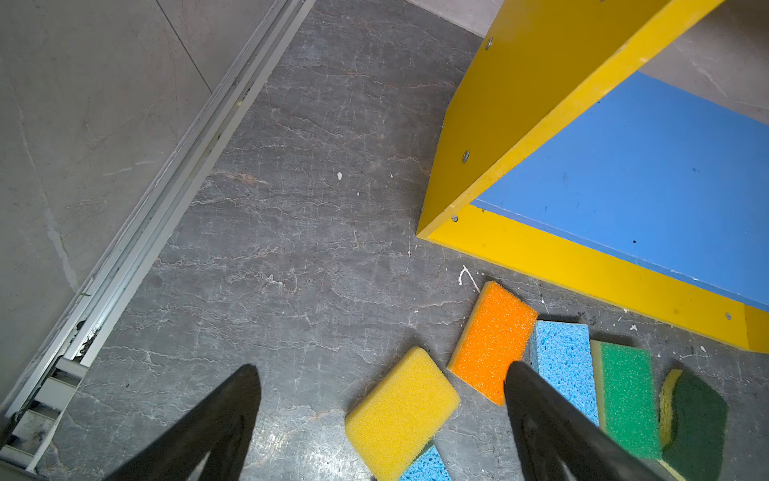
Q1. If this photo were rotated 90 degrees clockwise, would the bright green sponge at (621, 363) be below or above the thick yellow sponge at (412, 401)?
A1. Below

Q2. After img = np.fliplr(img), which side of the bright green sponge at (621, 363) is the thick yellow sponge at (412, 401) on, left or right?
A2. Right

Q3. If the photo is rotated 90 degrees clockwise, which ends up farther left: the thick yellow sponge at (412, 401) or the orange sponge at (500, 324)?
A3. The thick yellow sponge

